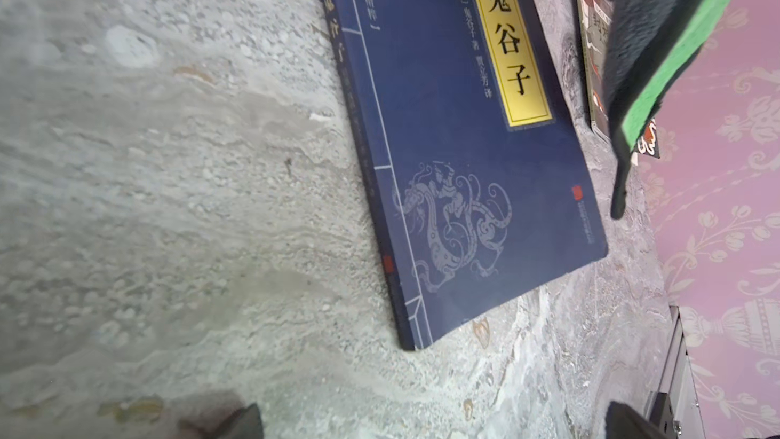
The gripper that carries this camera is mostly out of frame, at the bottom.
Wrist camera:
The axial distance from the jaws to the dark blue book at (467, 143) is 4.2 in.
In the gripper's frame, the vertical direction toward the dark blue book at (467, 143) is up.
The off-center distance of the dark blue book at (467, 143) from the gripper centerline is 0.6 in to the right.
